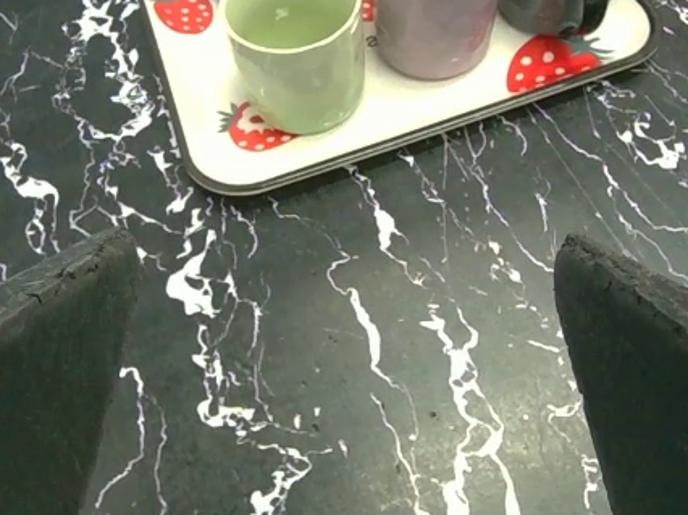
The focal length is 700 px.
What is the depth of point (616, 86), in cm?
49.0
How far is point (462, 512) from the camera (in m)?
0.348
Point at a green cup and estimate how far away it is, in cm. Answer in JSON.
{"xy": [289, 7], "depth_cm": 46.4}
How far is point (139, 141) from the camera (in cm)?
49.0
